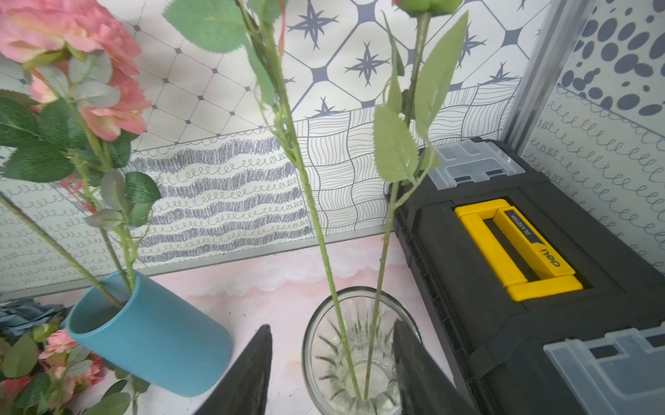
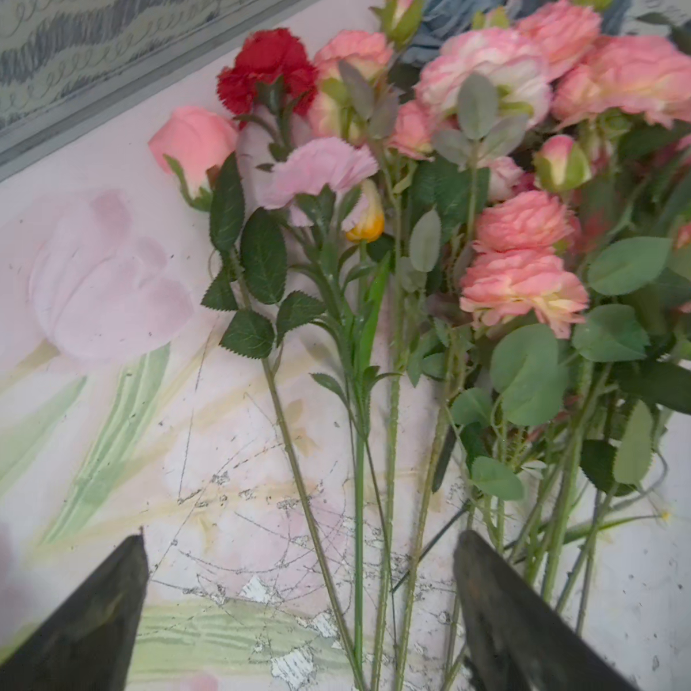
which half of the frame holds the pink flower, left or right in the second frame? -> right
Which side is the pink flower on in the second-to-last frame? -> left
